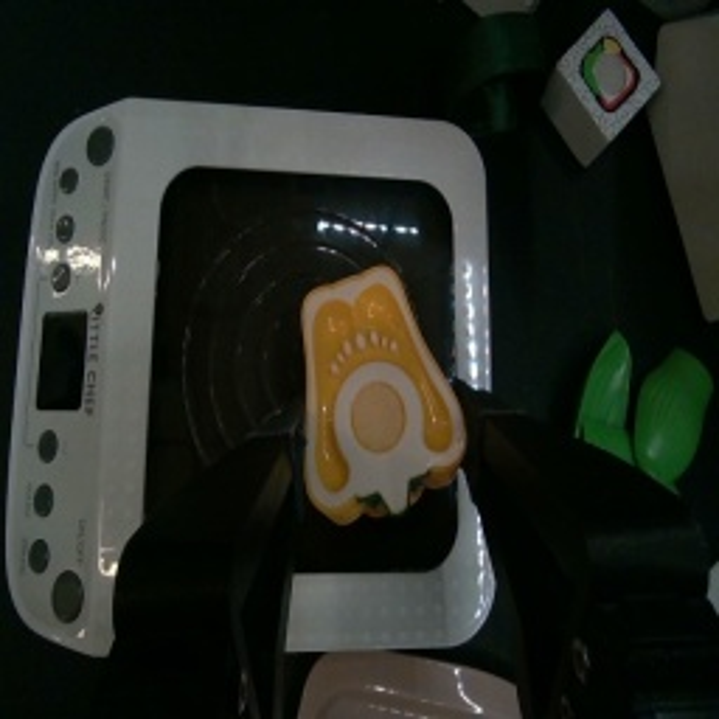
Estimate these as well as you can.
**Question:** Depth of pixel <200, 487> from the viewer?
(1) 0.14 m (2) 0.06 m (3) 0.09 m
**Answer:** (3)

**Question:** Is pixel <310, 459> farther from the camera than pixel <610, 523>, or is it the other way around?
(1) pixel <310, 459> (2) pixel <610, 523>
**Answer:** (1)

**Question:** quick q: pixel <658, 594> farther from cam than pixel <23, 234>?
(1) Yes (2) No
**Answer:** (2)

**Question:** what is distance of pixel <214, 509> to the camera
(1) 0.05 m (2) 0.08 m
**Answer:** (2)

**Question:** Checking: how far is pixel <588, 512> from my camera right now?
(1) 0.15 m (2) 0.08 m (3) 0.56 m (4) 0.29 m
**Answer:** (2)

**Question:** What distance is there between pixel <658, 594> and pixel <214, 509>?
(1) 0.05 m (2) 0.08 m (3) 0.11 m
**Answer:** (2)

